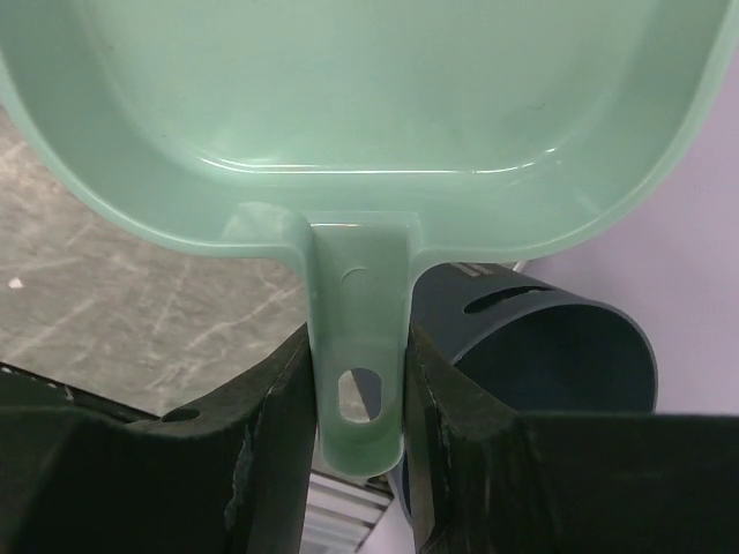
How far back from the lens is point (372, 65) (cm)?
10.5 centimetres.
Can you tell how far point (176, 476) is from the camera (cm)?
4.7 centimetres.
Give an estimate of the distance between point (280, 81) and point (263, 117). Give it in cm.
1.0 centimetres.
Given point (686, 339) and point (181, 130), return the one farther from the camera.
Point (686, 339).
What depth would a depth sensor at the camera report for point (188, 276) (cm)?
42.6 centimetres.
how far is point (176, 476) from point (181, 130) in real life
Give it in cm.
9.3 centimetres.
Point (372, 65) from point (686, 339), distance (cm)?
41.0 centimetres.
How far is point (263, 117) from where the picture was taken (cm)?
11.3 centimetres.
